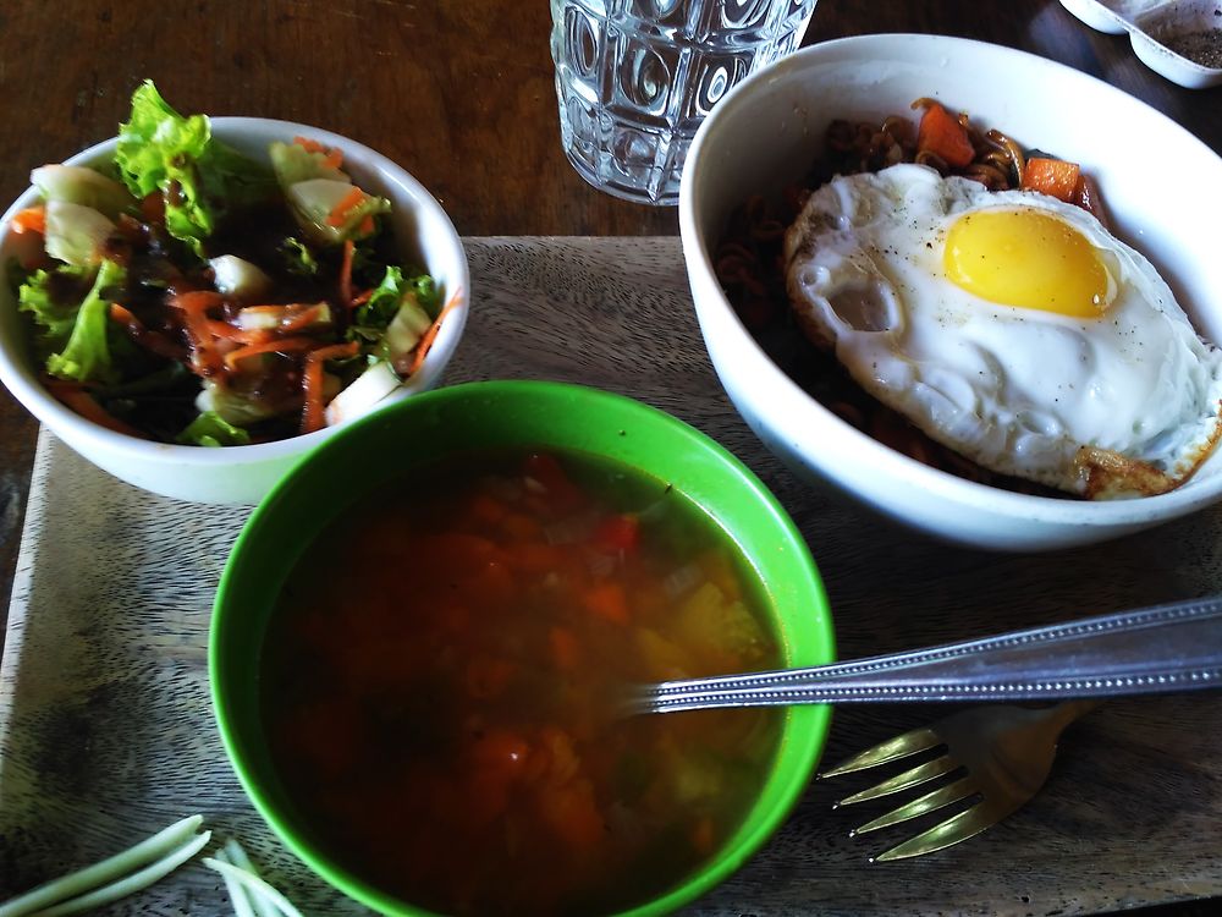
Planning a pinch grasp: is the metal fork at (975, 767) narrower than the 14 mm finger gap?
no
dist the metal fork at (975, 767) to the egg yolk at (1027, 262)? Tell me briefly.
I'd say 138 mm.
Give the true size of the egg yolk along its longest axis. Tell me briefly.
around 45 mm
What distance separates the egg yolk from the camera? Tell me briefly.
About 379 mm.
